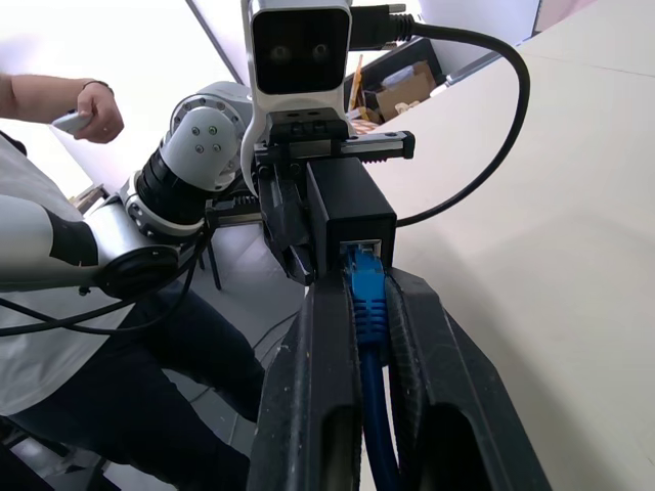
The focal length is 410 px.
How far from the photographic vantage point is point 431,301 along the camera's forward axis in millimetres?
77

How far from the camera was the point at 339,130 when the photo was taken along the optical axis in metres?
0.171

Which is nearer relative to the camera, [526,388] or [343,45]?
[343,45]

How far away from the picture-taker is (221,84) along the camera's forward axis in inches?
10.13

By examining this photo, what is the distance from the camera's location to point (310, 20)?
0.148 metres

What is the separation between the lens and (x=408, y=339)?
68 millimetres

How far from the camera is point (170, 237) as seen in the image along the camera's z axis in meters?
0.305

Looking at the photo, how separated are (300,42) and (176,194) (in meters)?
0.164

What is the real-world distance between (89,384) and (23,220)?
0.444 metres

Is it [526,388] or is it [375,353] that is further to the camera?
[526,388]

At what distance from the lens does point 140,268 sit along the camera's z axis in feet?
0.978

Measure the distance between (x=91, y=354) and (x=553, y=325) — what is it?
61.3 centimetres

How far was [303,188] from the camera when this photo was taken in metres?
0.158

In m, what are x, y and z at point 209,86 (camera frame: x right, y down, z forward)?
(-0.072, -0.101, 0.257)

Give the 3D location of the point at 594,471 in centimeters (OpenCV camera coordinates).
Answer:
(11.9, 9.9, 17.5)

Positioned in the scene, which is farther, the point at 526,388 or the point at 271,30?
the point at 526,388

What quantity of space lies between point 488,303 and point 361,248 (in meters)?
0.192

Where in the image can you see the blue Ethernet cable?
(366, 307)

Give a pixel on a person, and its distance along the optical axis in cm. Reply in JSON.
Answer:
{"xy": [61, 109], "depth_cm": 70.6}
